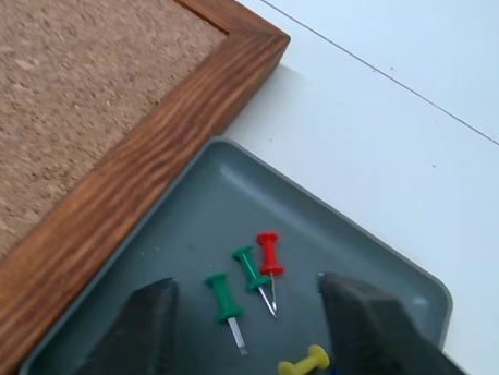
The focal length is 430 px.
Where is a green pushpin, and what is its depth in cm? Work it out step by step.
Location: (231, 310)
Edges: (216, 273), (244, 355)
Apparent size = sqrt((244 - 216)**2 + (355 - 273)**2) = 87 px
Actual size ~ 2.3 cm
Depth = focal length * actual size / apparent size = 430 * 2.3 / 87 = 11.4 cm
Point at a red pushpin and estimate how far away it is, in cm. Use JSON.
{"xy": [270, 267], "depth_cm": 12.8}
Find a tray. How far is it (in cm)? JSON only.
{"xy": [227, 198], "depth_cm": 13.4}
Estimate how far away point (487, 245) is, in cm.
17.4
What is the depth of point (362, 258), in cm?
14.2
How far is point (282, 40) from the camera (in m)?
0.163
